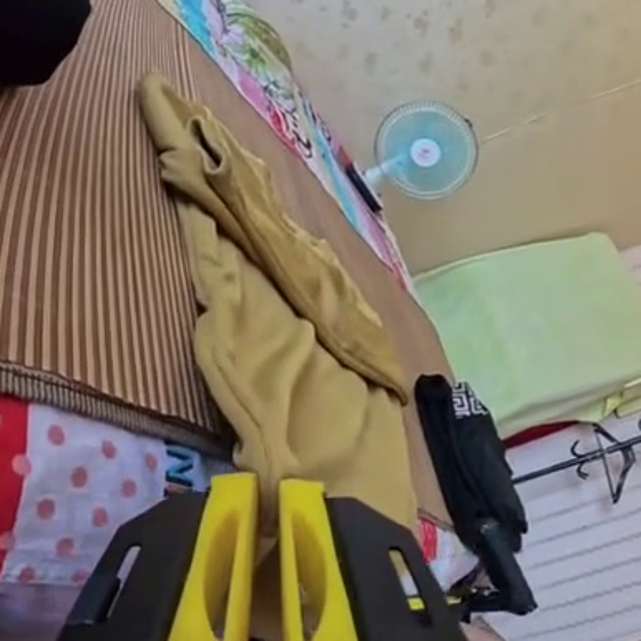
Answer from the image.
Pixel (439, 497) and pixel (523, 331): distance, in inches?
82.6
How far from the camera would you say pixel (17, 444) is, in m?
0.189
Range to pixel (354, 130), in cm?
227.0
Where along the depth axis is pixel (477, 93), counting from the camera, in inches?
86.2
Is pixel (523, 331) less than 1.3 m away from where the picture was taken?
no
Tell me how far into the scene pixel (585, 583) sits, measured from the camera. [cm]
237.8
